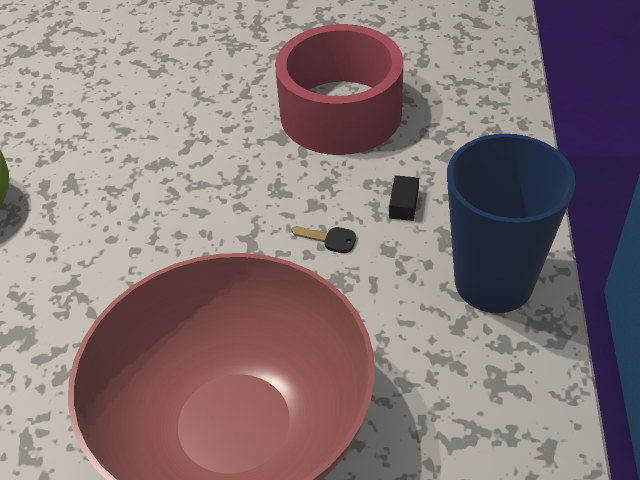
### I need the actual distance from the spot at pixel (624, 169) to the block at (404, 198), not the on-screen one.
Around 1337 mm.

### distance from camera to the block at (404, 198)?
Around 600 mm.

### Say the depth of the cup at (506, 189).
Around 542 mm.

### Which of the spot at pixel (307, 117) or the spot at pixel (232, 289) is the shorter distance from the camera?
The spot at pixel (232, 289).

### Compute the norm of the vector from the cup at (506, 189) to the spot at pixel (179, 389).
Around 227 mm.

